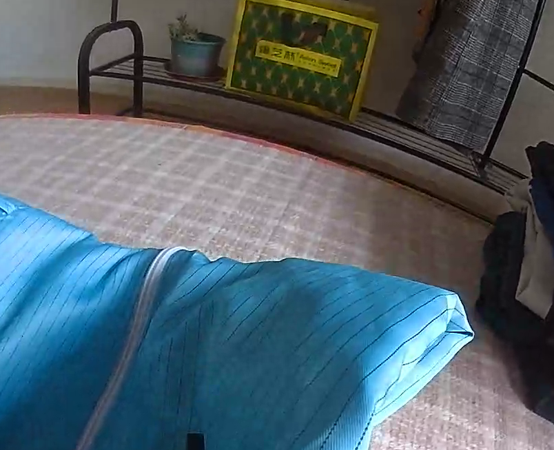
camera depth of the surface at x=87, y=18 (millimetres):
1508
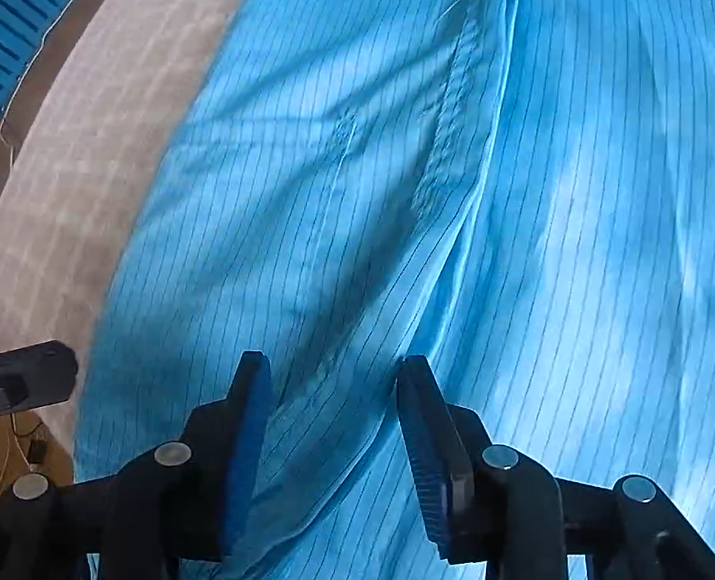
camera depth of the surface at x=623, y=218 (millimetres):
134
